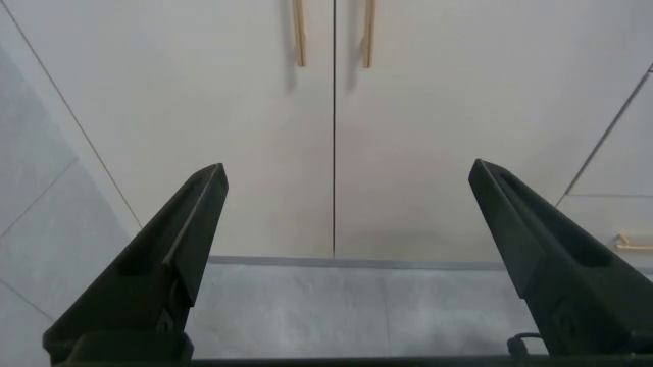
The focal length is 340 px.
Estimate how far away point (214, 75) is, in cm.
41.5
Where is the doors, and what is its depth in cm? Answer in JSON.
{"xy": [429, 121], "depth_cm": 42.6}
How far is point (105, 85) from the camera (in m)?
0.436
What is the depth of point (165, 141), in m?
0.492
